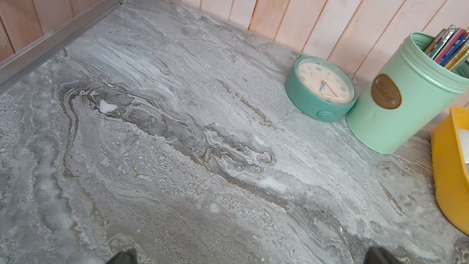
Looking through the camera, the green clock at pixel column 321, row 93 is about 401 millimetres away.
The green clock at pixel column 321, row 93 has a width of 113 millimetres.
